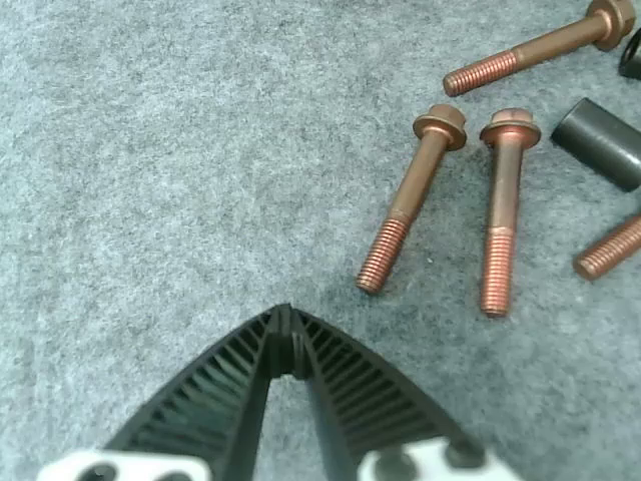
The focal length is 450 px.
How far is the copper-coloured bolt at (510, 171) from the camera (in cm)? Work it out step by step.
Actual span ≈ 6.1 cm
Edge pixels: (510, 108), (510, 276)
Span in pixels = 276 - 108 = 168 px
Depth = focal length × actual span / span in pixels = 450 × 6.1 / 168 = 16.3 cm
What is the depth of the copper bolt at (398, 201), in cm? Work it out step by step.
Actual span ≈ 6.9 cm
Edge pixels: (360, 269), (453, 108)
Span in pixels = √((453 - 360)² + (269 - 108)²) = 186 px
Depth = focal length × actual span / span in pixels = 450 × 6.9 / 186 = 16.7 cm
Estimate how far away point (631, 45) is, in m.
0.17
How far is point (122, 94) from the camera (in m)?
0.20
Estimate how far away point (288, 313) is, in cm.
12.5
